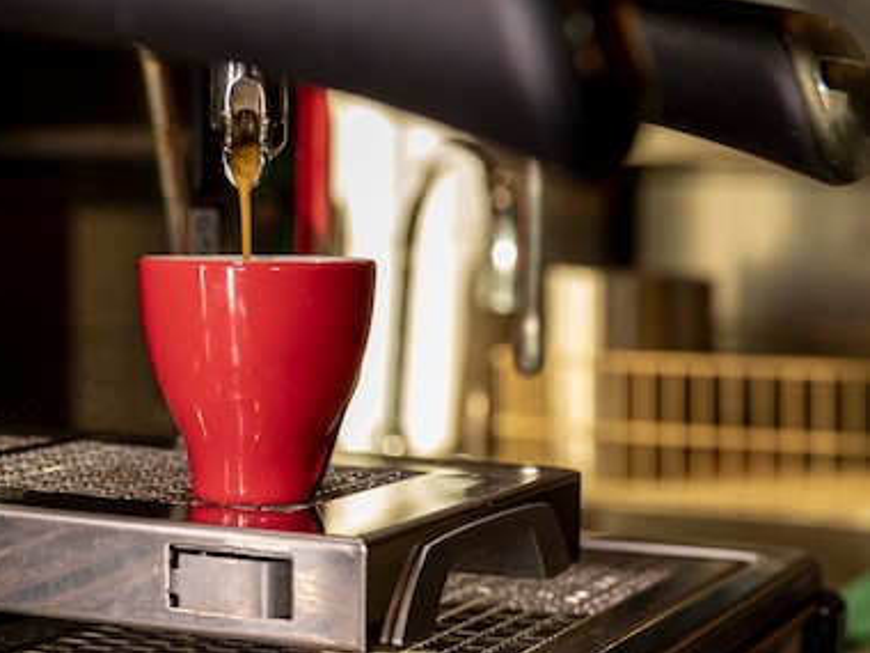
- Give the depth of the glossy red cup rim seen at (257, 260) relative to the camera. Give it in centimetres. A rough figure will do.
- Around 78 centimetres.
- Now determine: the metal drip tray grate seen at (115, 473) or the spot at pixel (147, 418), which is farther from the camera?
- The spot at pixel (147, 418).
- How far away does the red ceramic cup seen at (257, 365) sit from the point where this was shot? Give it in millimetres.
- Around 774 millimetres.
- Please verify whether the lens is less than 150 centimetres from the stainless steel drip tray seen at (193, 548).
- Yes.
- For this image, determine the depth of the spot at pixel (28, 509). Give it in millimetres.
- Around 751 millimetres.
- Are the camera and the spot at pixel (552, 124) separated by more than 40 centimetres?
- Yes.
